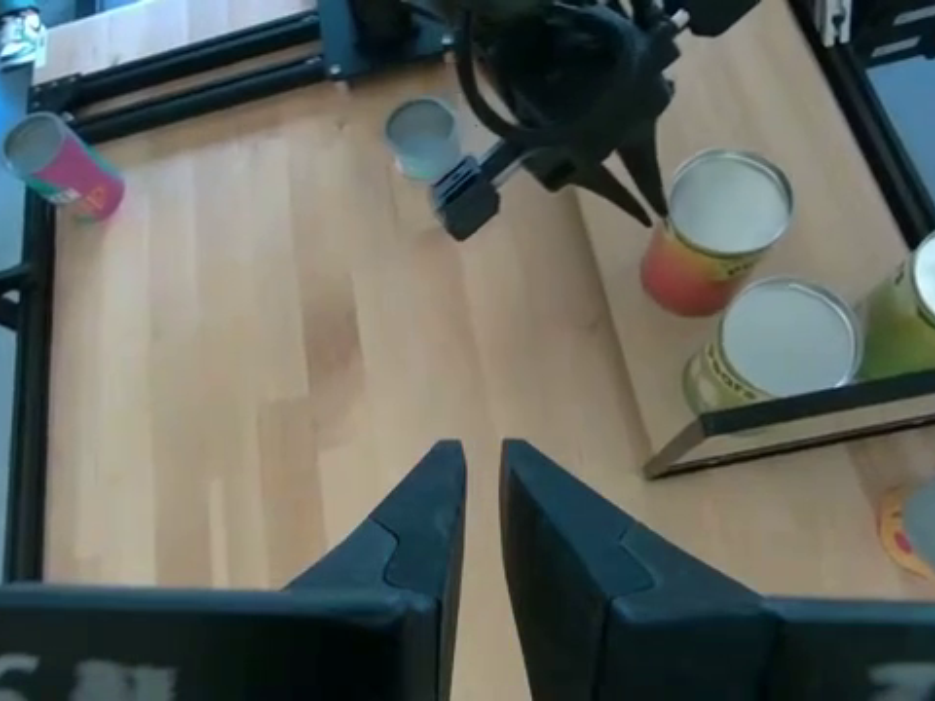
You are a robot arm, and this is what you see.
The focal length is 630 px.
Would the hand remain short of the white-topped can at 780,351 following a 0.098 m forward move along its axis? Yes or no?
yes

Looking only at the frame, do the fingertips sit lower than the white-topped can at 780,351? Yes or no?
Yes.

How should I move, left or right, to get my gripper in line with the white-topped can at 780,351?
To reach the white-topped can at 780,351, the hand has to go right.

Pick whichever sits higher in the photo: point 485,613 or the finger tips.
The finger tips are higher in the photo.

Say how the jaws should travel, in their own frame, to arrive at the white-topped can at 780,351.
The fingertips will meet the white-topped can at 780,351 after a gripper-frame move of 0.176 m to the right, 0.053 m down and 0.211 m forward.

